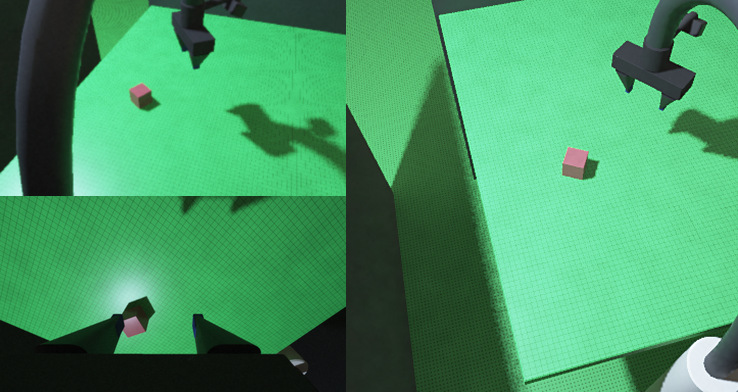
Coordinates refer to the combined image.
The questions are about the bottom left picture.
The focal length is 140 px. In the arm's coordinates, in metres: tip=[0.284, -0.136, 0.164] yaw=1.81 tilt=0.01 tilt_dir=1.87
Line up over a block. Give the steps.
Block: pixel (135, 321)
Spot straight below the gripper: (165, 269)
Gap right in the picture: about -0.059 m
Gap up in the picture: about -0.090 m
Picture right, in the arm's axes = (cos(yaw), sin(yaw)) = (cos(1.81), sin(1.81)) = (-0.237, 0.972)
Picture up, in the arm's axes = (-sin(yaw), cos(yaw)) = (-0.972, -0.237)
Move = gap right * picture right + gap up * picture up = -0.059 * (-0.237, 0.972) + (-0.090) * (-0.972, -0.237) = (0.101, -0.036) m
New position = tip + move = (0.284, -0.136) + (0.101, -0.036) = (0.385, -0.172) m
Length of the move = sqrt(0.101^2 + (-0.036)^2) = 0.107 m
Lined up before moving (within 0.02 m)? 0.107 >= 0.02, so no
